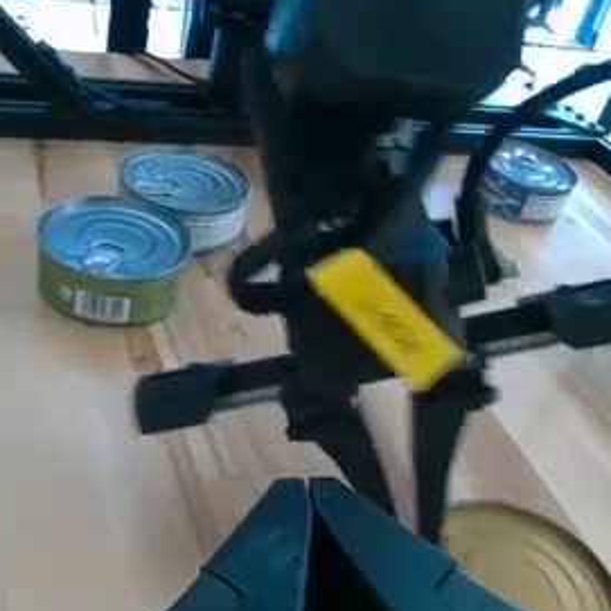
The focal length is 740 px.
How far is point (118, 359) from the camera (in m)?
0.381
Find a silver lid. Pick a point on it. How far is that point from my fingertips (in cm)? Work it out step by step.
Where the fingertips would meet: pixel (318, 507), depth ≈ 10.9 cm
Silver lid: pixel (109, 235), depth ≈ 41.0 cm
Forward = object depth − fingertip depth = 41.0 − 10.9 = 30.1 cm
Right of the fingertips ≈ -8.7 cm
Down from the fingertips ≈ -10.0 cm
Straight-line distance = √(forward² + right² + down²) = √(30.1² + (-8.7)² + (-10.0)²) = 32.9 cm
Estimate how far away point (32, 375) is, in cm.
36.1
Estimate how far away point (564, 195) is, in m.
0.583
